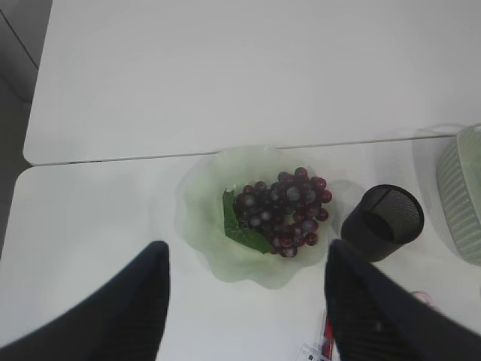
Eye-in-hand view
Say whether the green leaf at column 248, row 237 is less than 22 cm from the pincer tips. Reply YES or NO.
NO.
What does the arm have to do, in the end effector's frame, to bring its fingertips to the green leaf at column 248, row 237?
0.5 cm right, 20.8 cm down, 35.5 cm forward.
